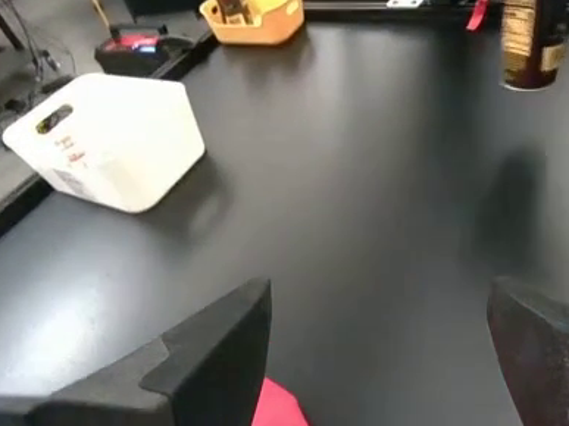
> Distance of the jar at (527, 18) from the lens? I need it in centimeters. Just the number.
35.9
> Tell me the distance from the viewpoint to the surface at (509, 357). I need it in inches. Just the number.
3.5
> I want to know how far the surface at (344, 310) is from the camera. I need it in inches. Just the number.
14.8
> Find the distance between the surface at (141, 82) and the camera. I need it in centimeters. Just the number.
57.7
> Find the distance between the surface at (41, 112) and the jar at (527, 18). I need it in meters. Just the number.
0.557
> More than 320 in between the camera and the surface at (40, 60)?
No
